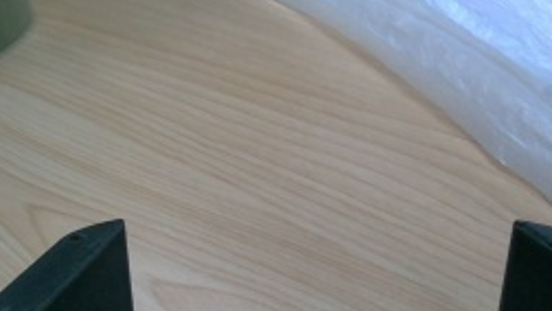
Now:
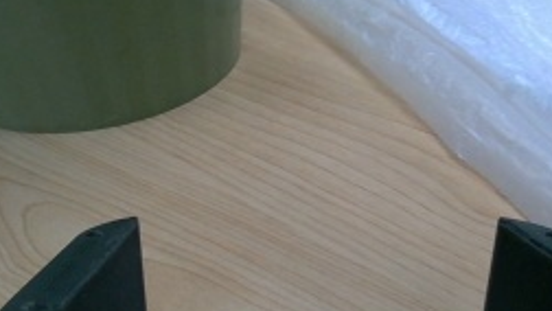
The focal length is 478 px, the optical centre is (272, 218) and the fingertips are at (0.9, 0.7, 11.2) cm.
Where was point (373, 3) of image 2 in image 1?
[396, 5]
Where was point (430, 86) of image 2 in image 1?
[466, 91]
